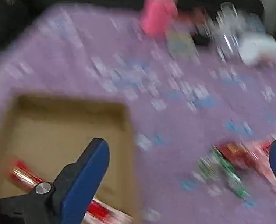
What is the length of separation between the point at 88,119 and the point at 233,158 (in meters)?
0.248

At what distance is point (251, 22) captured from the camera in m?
1.188

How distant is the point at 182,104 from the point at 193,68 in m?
0.151

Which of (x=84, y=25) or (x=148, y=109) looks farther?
(x=84, y=25)

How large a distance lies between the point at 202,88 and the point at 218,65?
140mm

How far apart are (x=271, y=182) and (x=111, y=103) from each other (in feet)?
1.001

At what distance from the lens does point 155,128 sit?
0.396m

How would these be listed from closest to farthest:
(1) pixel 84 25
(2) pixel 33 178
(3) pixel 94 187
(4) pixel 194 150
1. (3) pixel 94 187
2. (2) pixel 33 178
3. (4) pixel 194 150
4. (1) pixel 84 25

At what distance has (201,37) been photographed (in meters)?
0.621

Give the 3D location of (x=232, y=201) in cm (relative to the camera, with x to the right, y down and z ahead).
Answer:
(13.5, 14.3, 30.6)

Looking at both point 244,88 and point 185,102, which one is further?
point 244,88

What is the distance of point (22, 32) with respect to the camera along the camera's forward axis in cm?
127.8

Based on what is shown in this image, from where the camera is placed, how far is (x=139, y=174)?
1.074ft

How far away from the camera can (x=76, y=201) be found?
8.3 cm

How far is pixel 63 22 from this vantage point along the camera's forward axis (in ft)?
1.999

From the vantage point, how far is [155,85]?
47.9cm

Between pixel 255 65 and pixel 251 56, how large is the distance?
1.75 inches

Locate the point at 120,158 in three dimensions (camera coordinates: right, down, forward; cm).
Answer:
(-2.8, 7.1, 33.8)

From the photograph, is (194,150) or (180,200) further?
(194,150)

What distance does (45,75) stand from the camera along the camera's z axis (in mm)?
438

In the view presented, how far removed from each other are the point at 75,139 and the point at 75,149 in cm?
2.0

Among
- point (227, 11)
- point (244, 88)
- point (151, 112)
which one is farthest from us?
point (227, 11)

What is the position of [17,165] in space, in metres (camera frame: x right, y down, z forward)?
(-0.181, 0.082, 0.293)
